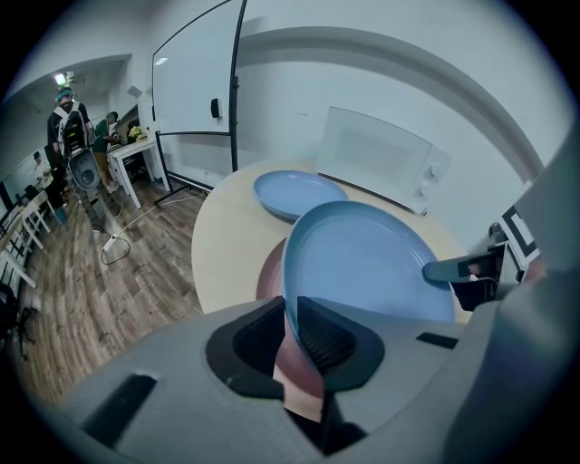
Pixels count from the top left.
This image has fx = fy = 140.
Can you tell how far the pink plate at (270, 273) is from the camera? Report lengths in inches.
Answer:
7 in
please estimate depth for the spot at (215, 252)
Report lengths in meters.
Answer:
0.20 m
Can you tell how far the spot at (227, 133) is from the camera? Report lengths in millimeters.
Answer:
656 mm
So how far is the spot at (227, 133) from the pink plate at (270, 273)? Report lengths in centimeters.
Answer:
86 cm
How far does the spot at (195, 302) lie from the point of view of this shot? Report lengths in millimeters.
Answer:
741 mm
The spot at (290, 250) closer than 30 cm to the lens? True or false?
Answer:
true
